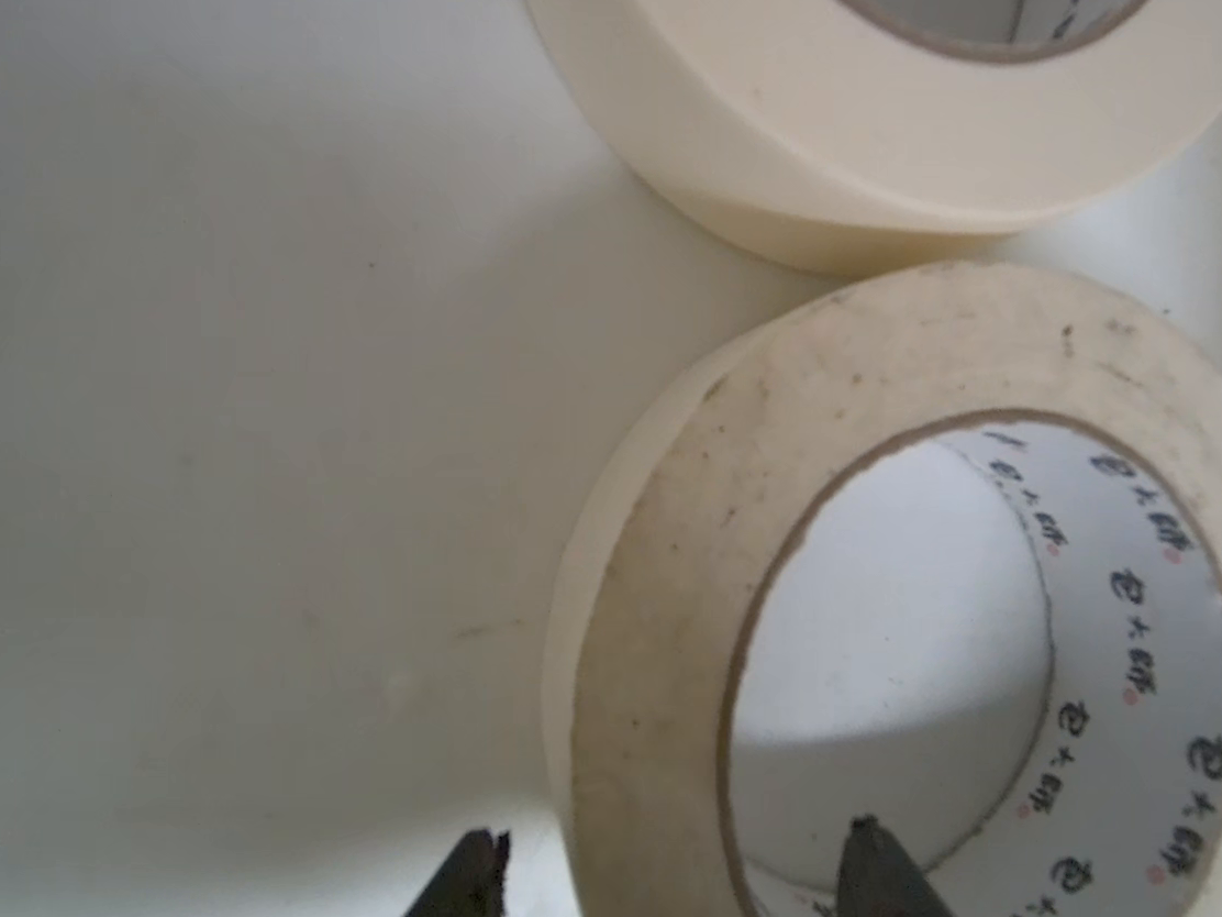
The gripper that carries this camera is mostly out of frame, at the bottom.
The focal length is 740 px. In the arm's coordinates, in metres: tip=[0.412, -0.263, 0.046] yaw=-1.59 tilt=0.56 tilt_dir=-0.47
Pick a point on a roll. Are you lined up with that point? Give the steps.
Roll: pixel (667, 609)
Where the gripper would land: (685, 875)
Offset right in the picture: about -0.005 m
Offset up in the picture: about 0.034 m
Picture right, in the arm's axes = (cos(yaw), sin(yaw)) = (cos(-1.59), sin(-1.59)) = (-0.019, -1.000)
Picture up, in the arm's axes = (-sin(yaw), cos(yaw)) = (1.000, -0.019)
Move = offset right * picture right + offset up * picture up = -0.005 * (-0.019, -1.000) + 0.034 * (1.000, -0.019) = (0.034, 0.004) m
Goal = tip + move = (0.412, -0.263) + (0.034, 0.004) = (0.446, -0.259) m
Length of the move = sqrt(0.034^2 + 0.004^2) = 0.034 m
Lined up (within 0.02 m)? 0.034 >= 0.02, so no
